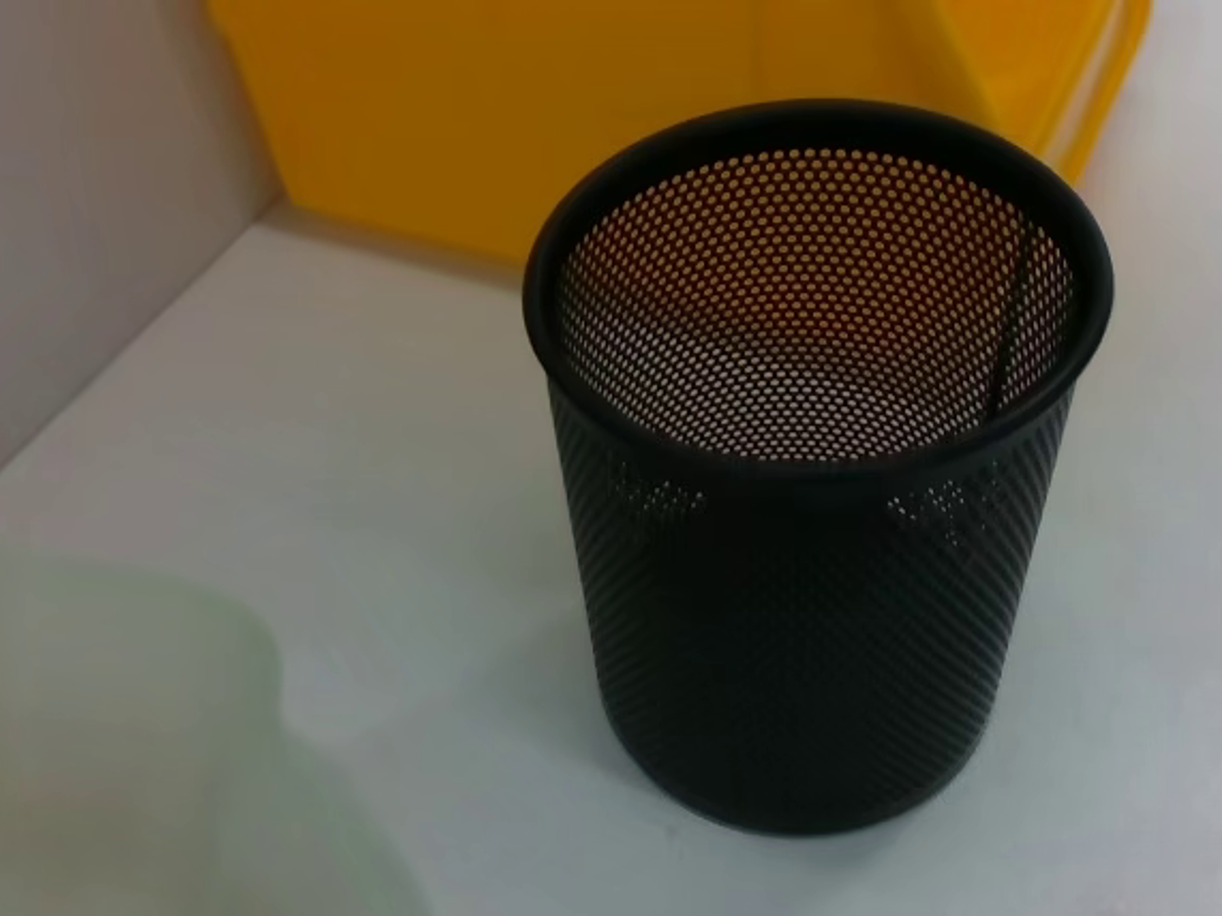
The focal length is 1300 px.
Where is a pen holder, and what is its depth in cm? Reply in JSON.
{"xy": [814, 493], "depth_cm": 16.7}
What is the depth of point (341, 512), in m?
0.308
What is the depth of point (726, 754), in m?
0.225
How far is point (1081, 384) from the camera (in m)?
0.308
